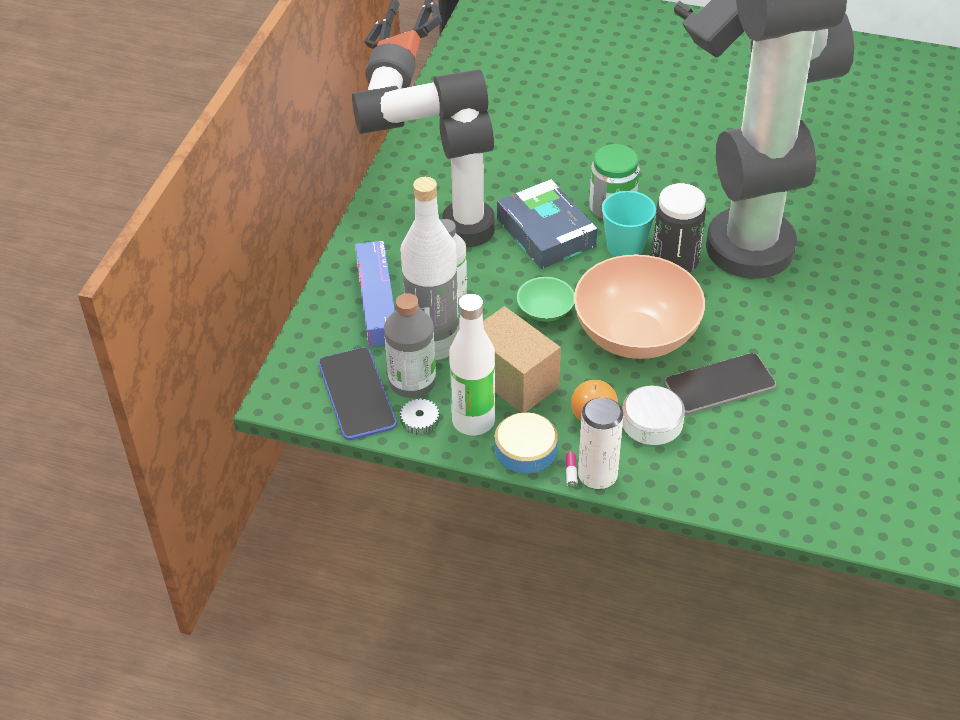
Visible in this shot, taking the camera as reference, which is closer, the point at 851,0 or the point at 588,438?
the point at 588,438

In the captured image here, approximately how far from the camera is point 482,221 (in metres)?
2.265

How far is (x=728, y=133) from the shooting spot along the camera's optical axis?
210.0cm

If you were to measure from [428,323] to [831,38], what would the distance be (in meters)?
0.690

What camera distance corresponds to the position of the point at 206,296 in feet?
7.538

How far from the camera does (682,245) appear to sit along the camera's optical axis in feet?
7.142

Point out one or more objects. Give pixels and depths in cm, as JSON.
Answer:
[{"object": "box", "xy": [546, 224], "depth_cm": 225.2}]

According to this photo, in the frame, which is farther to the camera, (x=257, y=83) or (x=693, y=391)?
(x=257, y=83)

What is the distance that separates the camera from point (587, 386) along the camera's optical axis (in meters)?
2.004

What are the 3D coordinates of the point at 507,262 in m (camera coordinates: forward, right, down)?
(2.253, 0.042, -0.150)

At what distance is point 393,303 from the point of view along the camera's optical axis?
2.146m

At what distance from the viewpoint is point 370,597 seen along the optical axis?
2.588 metres

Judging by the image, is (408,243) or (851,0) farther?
(851,0)

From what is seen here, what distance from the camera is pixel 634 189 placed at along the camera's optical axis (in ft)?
7.472

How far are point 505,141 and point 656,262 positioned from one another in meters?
0.423

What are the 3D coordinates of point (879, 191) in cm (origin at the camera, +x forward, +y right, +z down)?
(235.4, 64.1, -27.0)

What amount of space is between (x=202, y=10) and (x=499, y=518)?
70.79 inches

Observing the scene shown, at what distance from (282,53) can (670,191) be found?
2.272 ft
